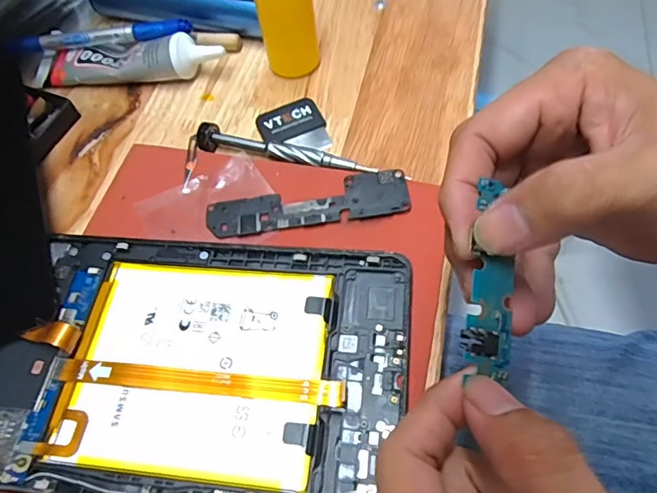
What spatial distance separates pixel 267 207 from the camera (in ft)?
0.912

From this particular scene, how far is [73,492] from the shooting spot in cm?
20.7

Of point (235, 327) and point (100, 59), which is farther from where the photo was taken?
point (100, 59)

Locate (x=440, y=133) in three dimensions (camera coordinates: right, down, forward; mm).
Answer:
(68, -69, 310)

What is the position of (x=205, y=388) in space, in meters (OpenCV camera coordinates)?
(-0.055, 0.063, 0.226)

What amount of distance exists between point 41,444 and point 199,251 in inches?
4.33

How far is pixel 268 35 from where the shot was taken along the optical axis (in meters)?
0.319

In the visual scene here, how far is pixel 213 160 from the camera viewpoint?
300 millimetres

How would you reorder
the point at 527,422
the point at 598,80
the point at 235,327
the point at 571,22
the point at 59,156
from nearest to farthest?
1. the point at 527,422
2. the point at 598,80
3. the point at 235,327
4. the point at 59,156
5. the point at 571,22

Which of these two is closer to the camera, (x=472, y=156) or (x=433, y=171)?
(x=472, y=156)

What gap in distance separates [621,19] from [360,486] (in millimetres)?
1647

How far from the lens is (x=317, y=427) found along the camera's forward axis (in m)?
0.215

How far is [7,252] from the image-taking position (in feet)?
0.891

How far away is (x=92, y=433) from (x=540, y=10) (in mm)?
1636

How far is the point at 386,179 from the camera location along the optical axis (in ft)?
0.909

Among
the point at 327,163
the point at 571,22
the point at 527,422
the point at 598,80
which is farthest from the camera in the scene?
the point at 571,22

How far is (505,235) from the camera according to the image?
0.540 feet

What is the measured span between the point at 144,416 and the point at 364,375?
0.098m

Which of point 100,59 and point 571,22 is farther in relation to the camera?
point 571,22

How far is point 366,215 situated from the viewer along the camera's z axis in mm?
269

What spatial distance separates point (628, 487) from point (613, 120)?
22.1 cm

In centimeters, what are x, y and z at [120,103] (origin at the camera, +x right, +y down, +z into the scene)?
(-14.1, -9.7, 34.6)

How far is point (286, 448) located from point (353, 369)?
4.4 cm
